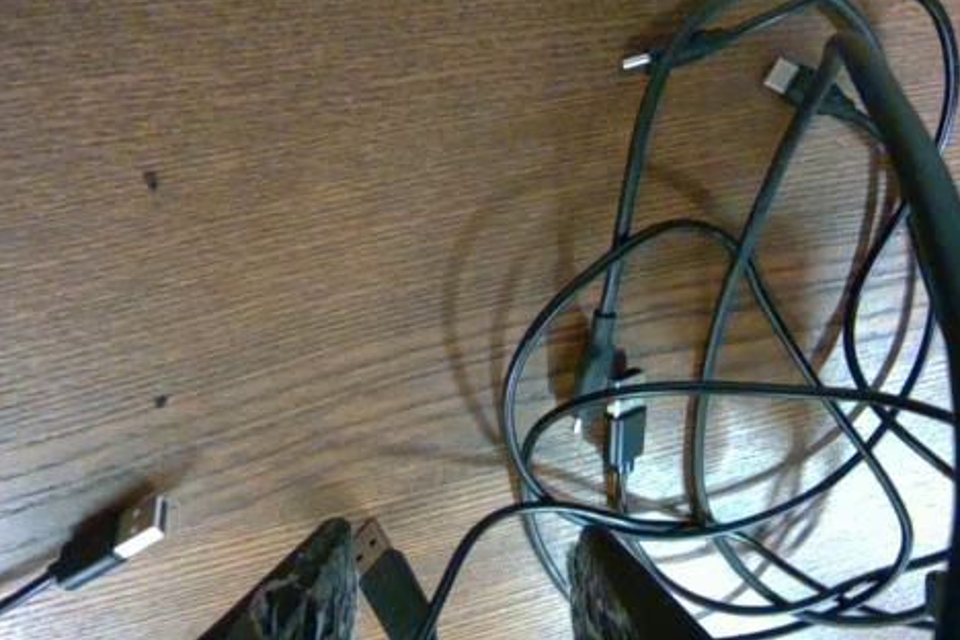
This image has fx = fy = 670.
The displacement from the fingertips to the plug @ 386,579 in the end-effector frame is 1 in to the left, 3 in down and 3 in forward.
